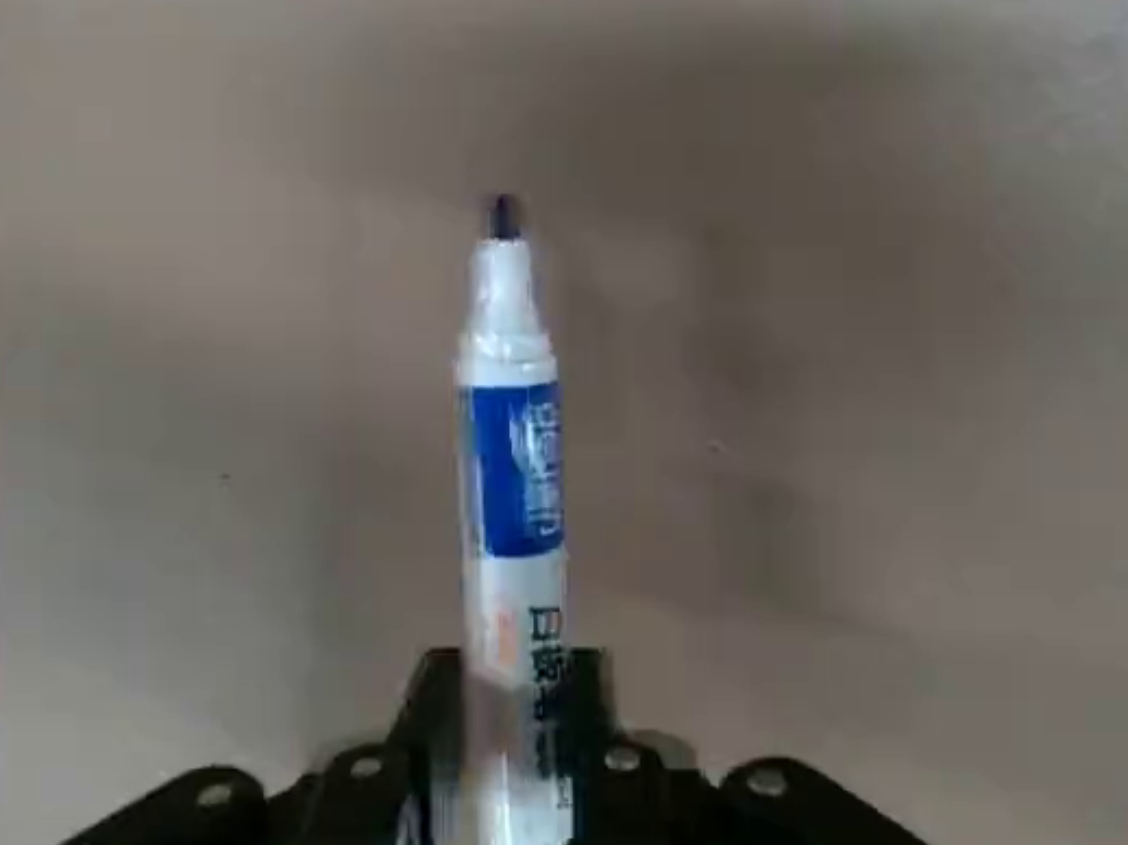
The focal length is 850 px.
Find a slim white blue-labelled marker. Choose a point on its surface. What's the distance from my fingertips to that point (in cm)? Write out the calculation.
Where the fingertips would meet: at (520, 684), depth: about 15.6 cm
Slim white blue-labelled marker: at (508, 373), depth: about 12.5 cm
Ahead = object depth - fingertip depth = 12.5 - 15.6 = -3.1 cm
Right of the fingertips: about 0.0 cm
Down from the fingertips: about -5.7 cm
Distance = sqrt(ahead^2 + right^2 + down^2) = sqrt((-3.1)^2 + 0.0^2 + (-5.7)^2) = 6.5 cm
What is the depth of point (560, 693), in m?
0.134
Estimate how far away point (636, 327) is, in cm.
17.4
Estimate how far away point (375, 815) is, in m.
0.100
